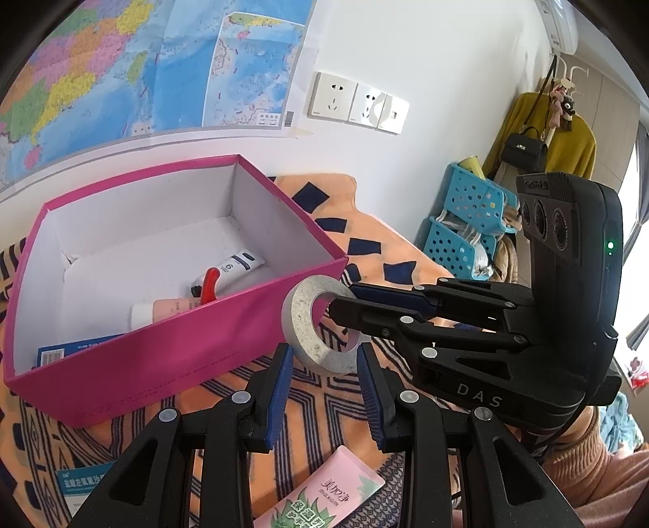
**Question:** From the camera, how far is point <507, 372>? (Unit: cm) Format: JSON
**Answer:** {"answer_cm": 7.6}

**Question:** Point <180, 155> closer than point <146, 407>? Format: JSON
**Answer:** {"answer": false}

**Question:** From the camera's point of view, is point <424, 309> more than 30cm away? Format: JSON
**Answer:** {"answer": false}

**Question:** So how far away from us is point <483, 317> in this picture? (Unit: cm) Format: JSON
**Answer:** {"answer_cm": 13.2}

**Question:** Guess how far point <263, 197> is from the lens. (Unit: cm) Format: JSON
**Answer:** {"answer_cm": 28.0}

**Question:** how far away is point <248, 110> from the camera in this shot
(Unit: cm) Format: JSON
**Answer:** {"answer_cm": 29.3}

